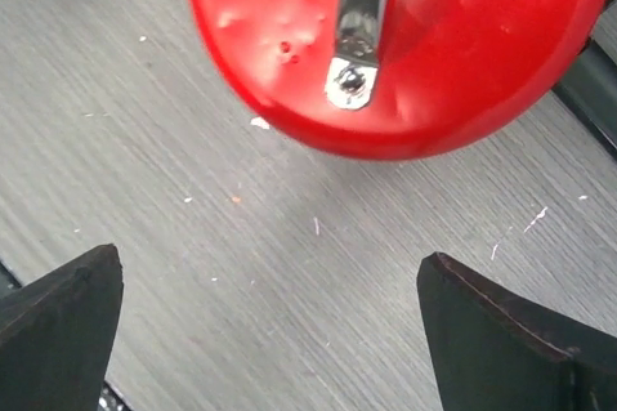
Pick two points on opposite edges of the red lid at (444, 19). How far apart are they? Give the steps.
Physical span ≈ 9.7 cm
Opposite edges: (197, 19), (595, 19)
Span in pixels = 595 - 197 = 398 px
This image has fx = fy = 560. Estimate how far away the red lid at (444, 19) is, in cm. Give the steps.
Depth = focal length · physical span / span in pixels = 560 · 9.7 / 398 = 13.6 cm
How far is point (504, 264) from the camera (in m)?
0.294
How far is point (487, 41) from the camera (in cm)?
13.0
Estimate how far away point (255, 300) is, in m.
0.329
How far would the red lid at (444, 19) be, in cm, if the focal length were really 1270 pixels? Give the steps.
Depth = focal length · physical span / span in pixels = 1270 · 9.7 / 398 = 31.0 cm
